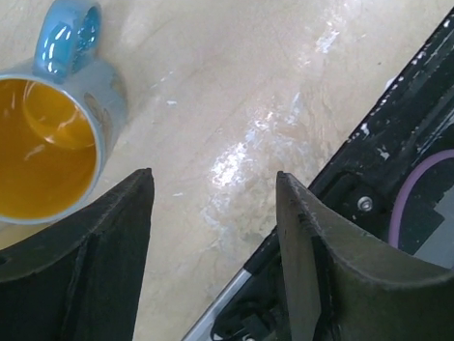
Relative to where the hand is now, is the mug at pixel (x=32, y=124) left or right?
left
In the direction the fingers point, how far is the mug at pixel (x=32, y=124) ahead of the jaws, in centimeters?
13.1 cm
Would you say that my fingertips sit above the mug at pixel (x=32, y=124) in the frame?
no
